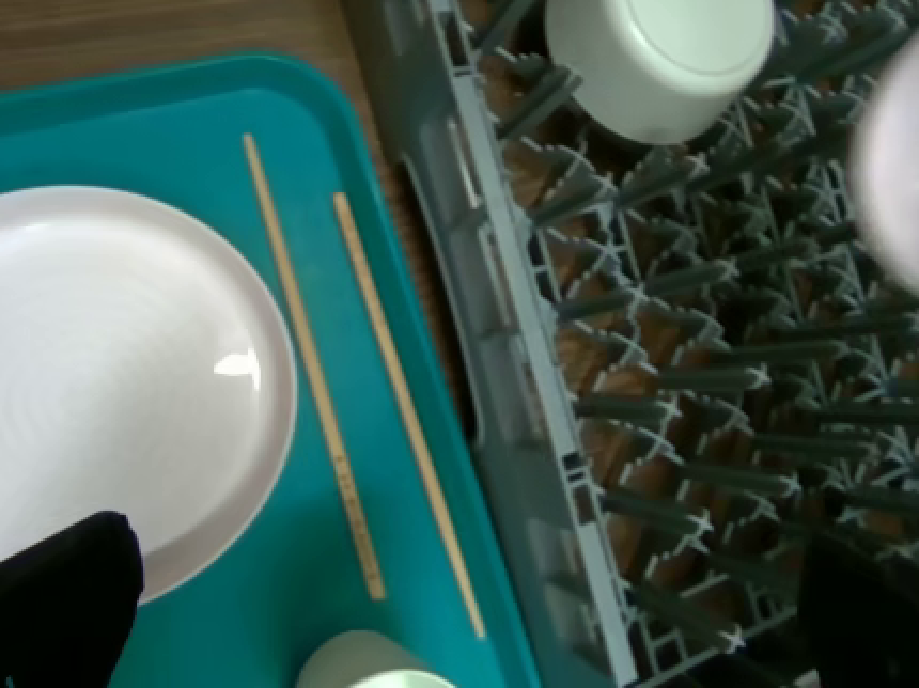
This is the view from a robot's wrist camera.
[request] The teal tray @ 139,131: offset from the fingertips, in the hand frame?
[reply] 161 millimeters to the left, then 0 millimeters up, then 268 millimeters forward.
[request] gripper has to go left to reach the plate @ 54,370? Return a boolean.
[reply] True
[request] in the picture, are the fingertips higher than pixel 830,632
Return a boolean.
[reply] True.
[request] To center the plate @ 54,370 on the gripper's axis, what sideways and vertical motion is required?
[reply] 187 millimeters to the left, then 91 millimeters down.
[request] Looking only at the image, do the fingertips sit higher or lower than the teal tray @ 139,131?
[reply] Lower.
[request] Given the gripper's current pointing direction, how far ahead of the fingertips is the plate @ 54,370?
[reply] About 194 millimeters.
